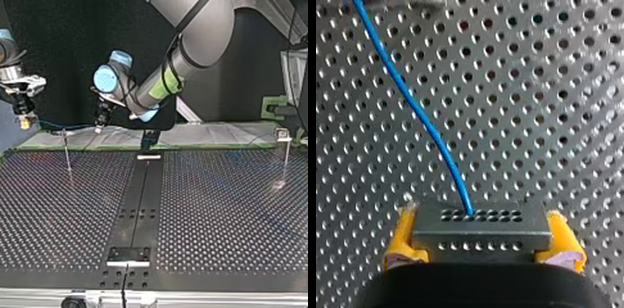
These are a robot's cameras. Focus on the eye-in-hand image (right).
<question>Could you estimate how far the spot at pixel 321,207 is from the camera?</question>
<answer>39.8 cm.</answer>
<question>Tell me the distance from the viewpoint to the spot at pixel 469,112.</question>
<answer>34.3 cm.</answer>
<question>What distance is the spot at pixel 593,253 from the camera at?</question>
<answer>37.0 cm.</answer>
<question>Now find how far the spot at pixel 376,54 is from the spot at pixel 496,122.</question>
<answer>12.0 cm.</answer>
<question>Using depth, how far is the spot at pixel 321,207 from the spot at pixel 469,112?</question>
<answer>18.5 cm.</answer>
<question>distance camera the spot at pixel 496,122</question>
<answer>34.7 cm.</answer>
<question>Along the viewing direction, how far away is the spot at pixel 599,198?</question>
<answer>35.1 cm.</answer>
